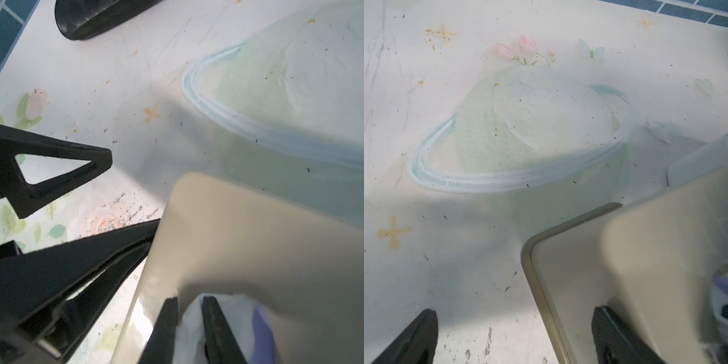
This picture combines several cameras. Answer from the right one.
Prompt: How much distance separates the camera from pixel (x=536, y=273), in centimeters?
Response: Pixel (x=536, y=273) sits about 16.8cm away.

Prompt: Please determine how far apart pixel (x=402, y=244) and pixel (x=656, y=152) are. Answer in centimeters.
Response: About 28.8cm apart.

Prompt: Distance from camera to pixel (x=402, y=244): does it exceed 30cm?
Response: Nope

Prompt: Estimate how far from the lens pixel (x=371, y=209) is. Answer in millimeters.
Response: I'd estimate 141mm.

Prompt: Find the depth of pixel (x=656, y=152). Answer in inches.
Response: Close to 10.8in.

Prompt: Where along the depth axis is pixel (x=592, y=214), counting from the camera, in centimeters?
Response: Its depth is about 20.9cm.

